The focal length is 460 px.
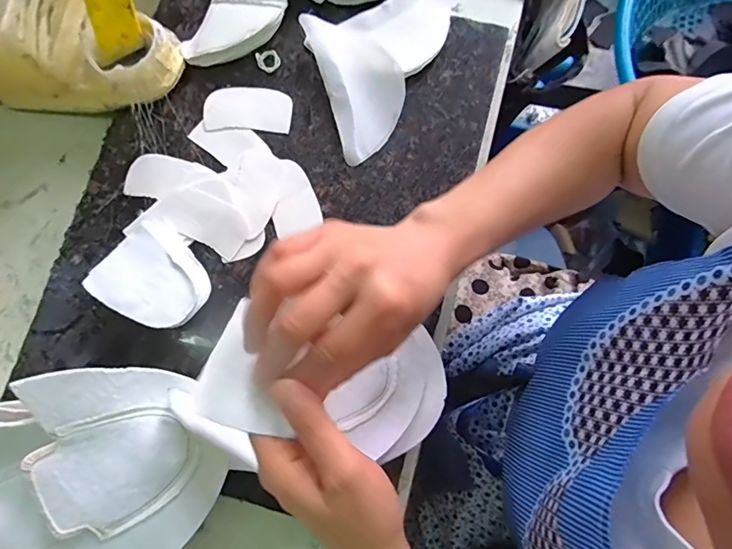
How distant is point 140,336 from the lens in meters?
0.41

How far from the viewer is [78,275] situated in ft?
1.39

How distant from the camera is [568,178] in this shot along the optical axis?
0.33 metres

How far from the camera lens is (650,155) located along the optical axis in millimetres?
304

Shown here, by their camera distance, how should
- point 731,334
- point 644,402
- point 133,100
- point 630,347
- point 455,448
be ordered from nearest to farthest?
1. point 731,334
2. point 644,402
3. point 630,347
4. point 133,100
5. point 455,448

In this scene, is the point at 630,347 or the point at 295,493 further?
the point at 630,347

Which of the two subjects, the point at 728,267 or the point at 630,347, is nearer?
the point at 728,267

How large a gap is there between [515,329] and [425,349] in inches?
6.04

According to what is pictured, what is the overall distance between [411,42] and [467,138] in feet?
0.36

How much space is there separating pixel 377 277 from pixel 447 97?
0.928 feet

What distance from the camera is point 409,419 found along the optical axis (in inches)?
15.04

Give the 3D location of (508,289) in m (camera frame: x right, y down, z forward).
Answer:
(0.172, 0.019, 0.554)

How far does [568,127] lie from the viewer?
34.2 cm

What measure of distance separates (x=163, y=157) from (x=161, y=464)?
0.28 meters

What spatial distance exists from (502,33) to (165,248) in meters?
0.39

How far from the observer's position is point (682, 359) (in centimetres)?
24.2

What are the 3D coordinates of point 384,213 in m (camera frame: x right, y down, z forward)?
(0.018, -0.057, 0.430)

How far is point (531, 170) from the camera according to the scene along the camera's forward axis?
0.33 meters

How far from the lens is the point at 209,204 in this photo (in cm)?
42.9

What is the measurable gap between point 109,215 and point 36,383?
16.6cm

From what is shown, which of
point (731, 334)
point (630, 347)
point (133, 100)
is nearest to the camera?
point (731, 334)

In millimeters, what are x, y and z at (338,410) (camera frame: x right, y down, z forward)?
(-23, 115, 386)

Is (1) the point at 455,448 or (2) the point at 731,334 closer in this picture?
(2) the point at 731,334
